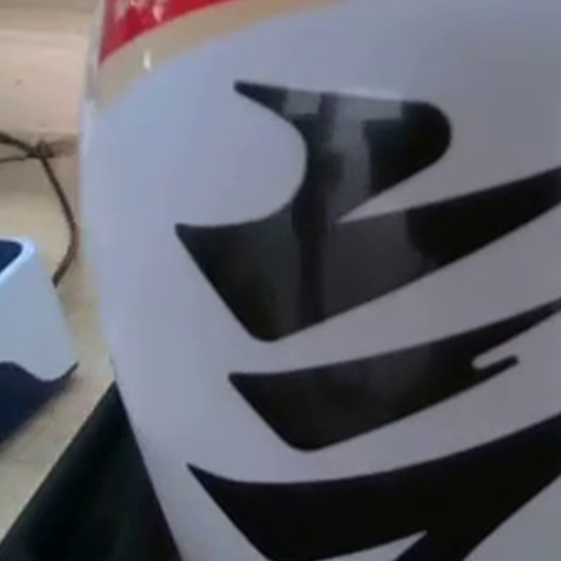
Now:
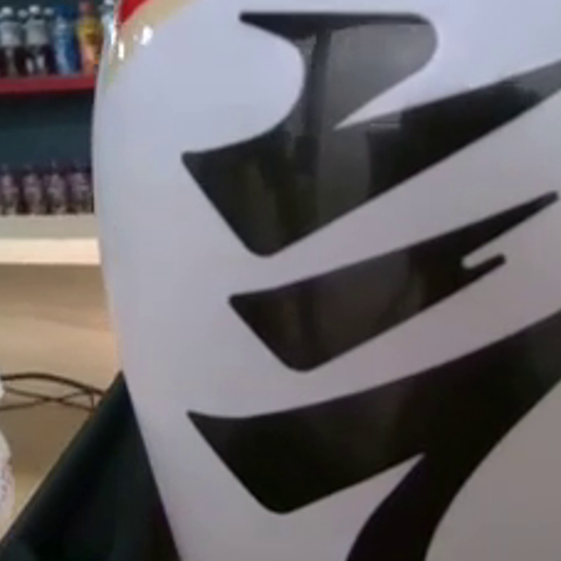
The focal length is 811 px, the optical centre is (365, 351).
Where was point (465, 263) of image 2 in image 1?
moved
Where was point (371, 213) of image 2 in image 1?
moved
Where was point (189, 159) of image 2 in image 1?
moved
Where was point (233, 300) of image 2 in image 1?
moved
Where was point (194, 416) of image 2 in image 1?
on the gripper
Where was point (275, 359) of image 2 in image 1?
moved
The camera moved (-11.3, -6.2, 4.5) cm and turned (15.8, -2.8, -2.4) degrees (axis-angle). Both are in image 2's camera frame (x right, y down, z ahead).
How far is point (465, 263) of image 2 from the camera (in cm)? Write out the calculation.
In image 1: it moved, so can't triangulate
Estimated depth ~ 6.1 cm
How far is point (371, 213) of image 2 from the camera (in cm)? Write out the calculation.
In image 1: it moved, so can't triangulate
Estimated depth ~ 6.0 cm
